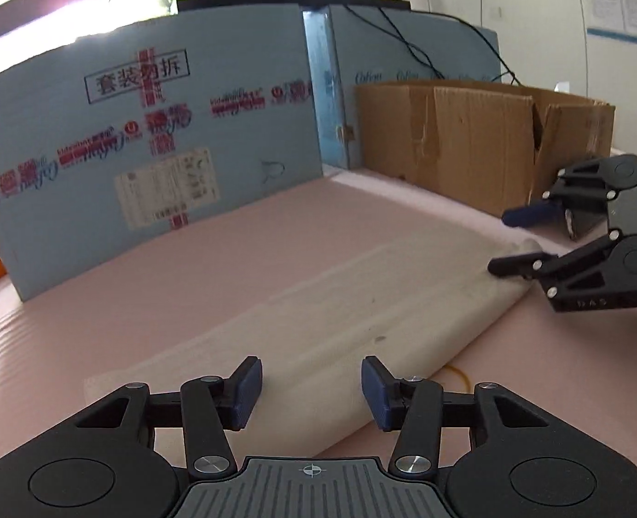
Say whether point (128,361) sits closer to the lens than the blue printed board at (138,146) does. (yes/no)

Yes.

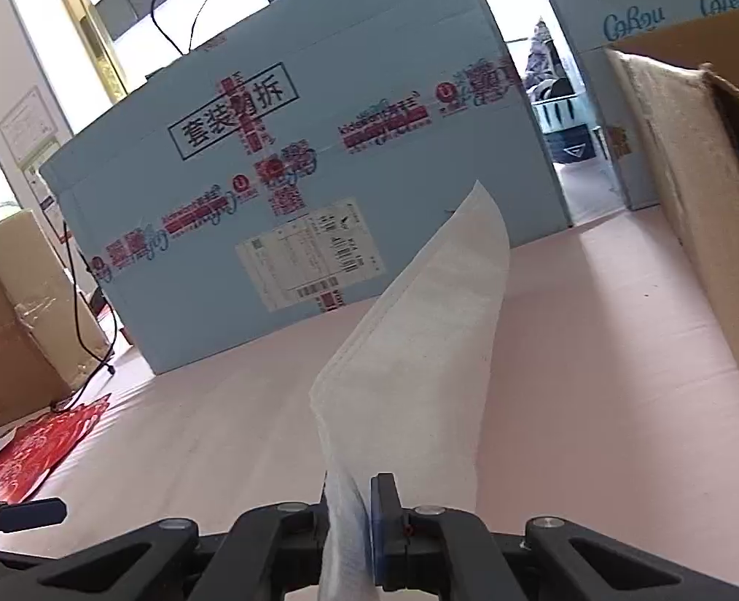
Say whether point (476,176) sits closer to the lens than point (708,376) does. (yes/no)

No.

